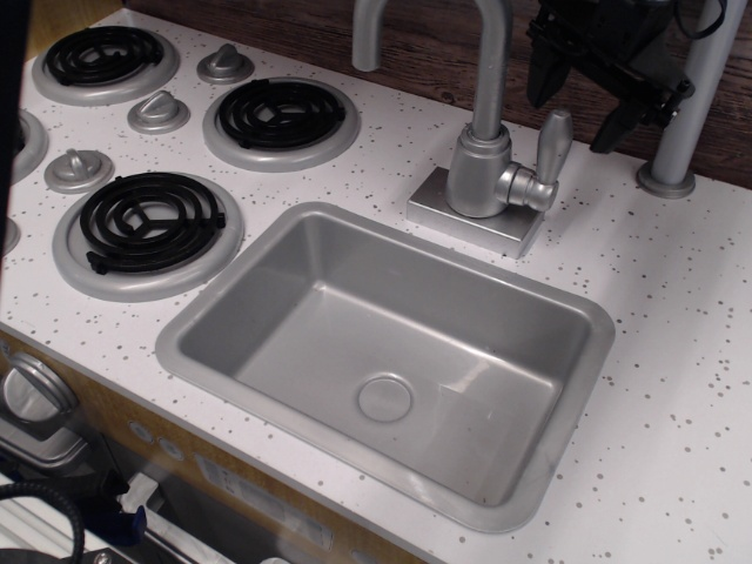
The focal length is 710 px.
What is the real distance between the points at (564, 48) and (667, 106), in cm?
6.9
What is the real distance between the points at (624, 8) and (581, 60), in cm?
5.0
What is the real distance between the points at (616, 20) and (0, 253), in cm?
33.5
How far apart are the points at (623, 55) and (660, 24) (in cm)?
2.9
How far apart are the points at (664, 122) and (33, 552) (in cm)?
37.5
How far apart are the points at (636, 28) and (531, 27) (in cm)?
7.3
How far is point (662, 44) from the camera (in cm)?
40.3
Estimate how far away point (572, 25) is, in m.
0.40
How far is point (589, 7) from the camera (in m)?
0.41
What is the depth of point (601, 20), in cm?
38.5
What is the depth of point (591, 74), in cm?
41.9
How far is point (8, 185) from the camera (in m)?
0.14
